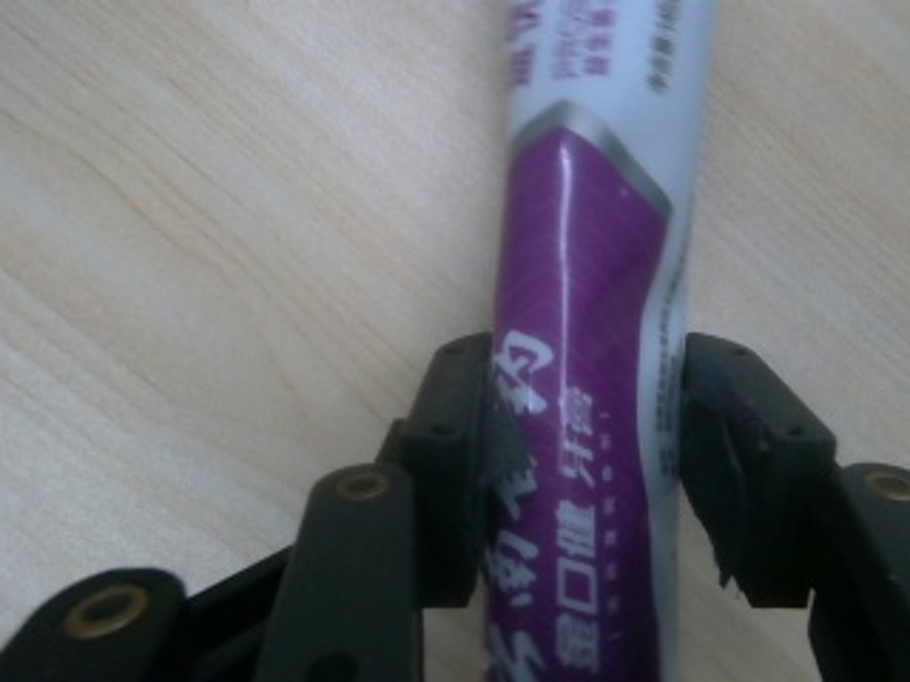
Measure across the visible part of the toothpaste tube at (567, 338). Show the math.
True span: about 2.6 cm
Endpoints: (497, 335), (681, 345)
Apparent span = sqrt((681 - 497)^2 + (345 - 335)^2) = 184 px
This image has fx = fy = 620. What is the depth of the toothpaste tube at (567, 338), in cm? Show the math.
Depth = focal length * true span / apparent span = 620 * 2.6 / 184 = 8.8 cm
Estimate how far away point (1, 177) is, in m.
0.11
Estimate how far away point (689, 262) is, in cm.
12.4
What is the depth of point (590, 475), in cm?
7.7
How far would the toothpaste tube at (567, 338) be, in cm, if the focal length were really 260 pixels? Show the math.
Depth = focal length * true span / apparent span = 260 * 2.6 / 184 = 3.7 cm
